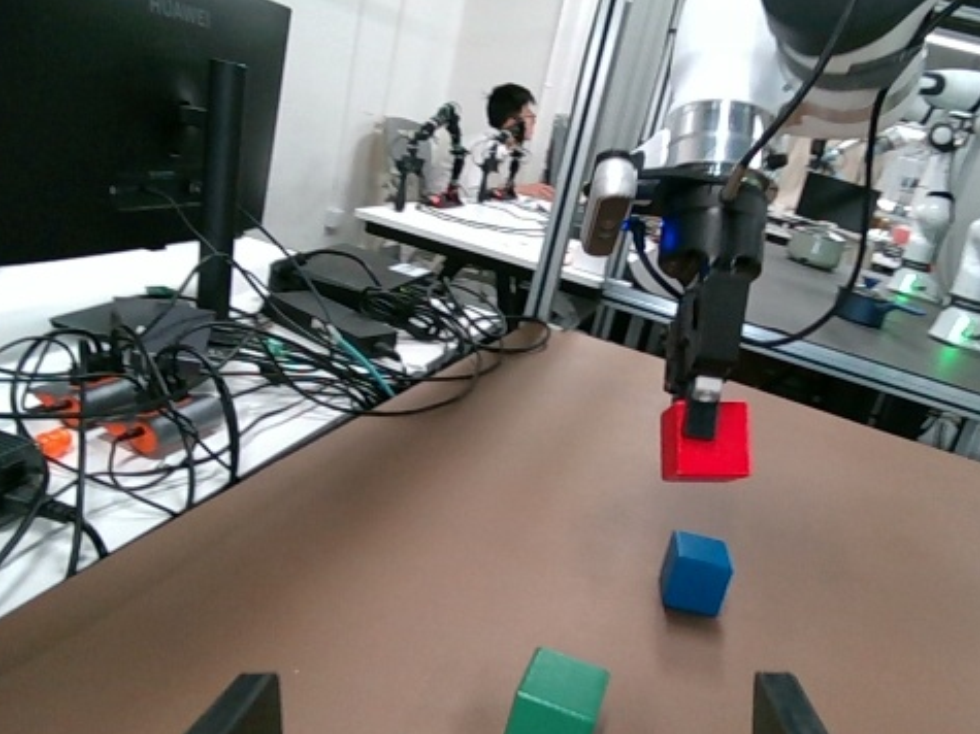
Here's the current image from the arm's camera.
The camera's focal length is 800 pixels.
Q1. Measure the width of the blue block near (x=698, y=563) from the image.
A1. 5.6 centimeters.

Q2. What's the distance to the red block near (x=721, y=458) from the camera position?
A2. 53.3 centimeters.

